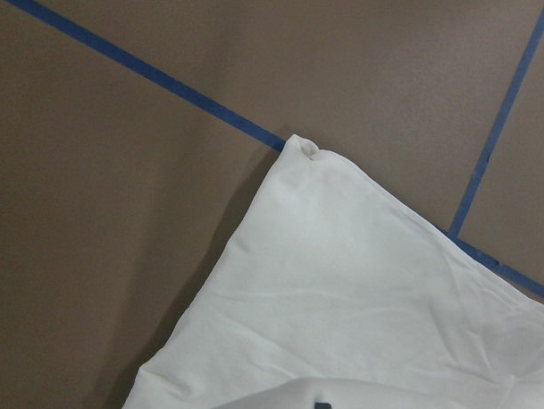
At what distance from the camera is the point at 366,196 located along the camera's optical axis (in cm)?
33.3

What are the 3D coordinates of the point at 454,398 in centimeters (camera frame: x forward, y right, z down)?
(35.0, 15.4, 16.4)

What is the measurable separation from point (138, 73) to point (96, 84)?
3.0 centimetres

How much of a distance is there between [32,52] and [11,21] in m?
0.03

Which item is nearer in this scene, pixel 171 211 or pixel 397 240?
pixel 171 211

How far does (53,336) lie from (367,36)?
333mm

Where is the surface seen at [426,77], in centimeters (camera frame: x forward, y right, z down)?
(35.3, 13.2, -10.8)

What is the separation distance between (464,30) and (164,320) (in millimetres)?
348

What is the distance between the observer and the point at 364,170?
340 mm

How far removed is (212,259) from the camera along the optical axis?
31.6 cm

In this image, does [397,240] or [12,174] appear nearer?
[12,174]

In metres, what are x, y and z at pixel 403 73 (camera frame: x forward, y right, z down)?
(0.349, 0.111, -0.110)

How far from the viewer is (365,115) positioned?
342 millimetres

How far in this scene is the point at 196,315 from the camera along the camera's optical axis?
0.31m

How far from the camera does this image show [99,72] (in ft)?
1.00

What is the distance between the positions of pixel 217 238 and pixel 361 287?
0.400 ft

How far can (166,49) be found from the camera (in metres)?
0.31

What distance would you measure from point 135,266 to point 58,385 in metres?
0.10

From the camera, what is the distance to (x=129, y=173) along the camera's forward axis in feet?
1.00

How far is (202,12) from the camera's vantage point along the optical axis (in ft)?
1.04
